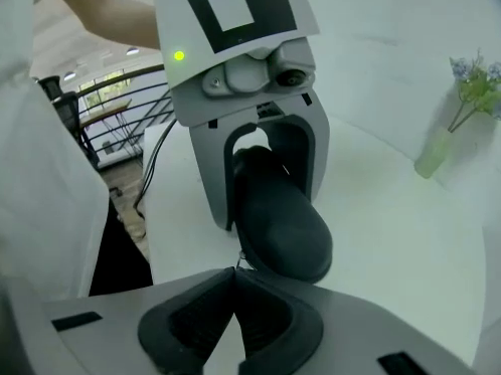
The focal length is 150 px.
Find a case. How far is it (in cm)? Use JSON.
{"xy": [282, 224], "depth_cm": 10.9}
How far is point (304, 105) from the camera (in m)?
0.106
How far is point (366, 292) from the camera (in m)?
0.106
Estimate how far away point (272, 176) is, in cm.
13.8
